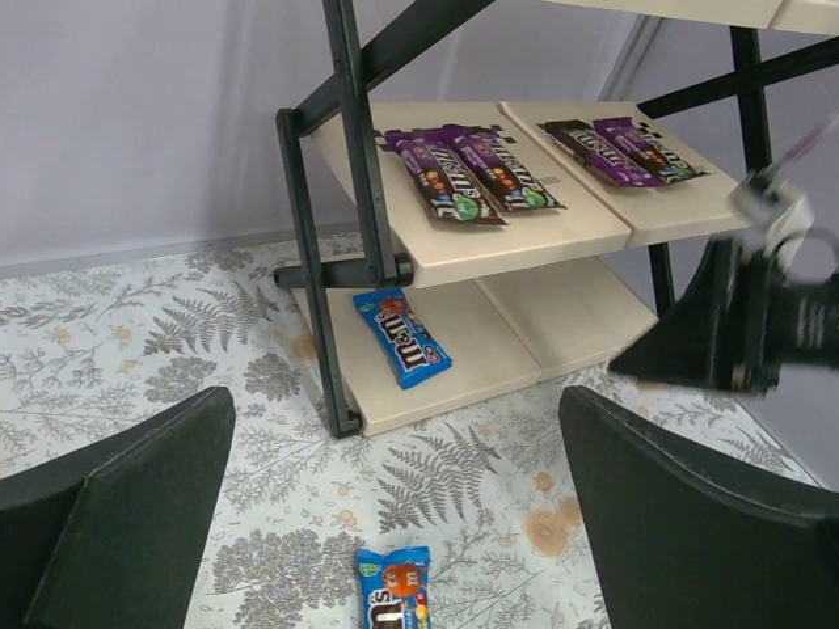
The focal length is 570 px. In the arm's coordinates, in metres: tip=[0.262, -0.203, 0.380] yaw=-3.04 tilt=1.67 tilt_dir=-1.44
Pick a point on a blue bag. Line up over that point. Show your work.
Blue bag: pixel (395, 592)
Going straight down, the gripper lands: below the picture
Gap right in the picture ≈ 0.078 m
Gap up in the picture ≈ 0.075 m
Picture right, in the arm's axes = (cos(yaw), sin(yaw)) = (cos(-3.04), sin(-3.04)) = (-0.995, -0.101)
Picture up, in the arm's axes = (-sin(yaw), cos(yaw)) = (0.101, -0.995)
Move = gap right × picture right + gap up × picture up = 0.078 × (-0.995, -0.101) + 0.075 × (0.101, -0.995) = (-0.070, -0.083) m
Target = tip + move = (0.262, -0.203) + (-0.070, -0.083) = (0.192, -0.286) m
Distance to move = √((-0.070)² + (-0.083)²) = 0.109 m
Lined up before moving (within 0.02 m)? 0.109 ≥ 0.02, so no
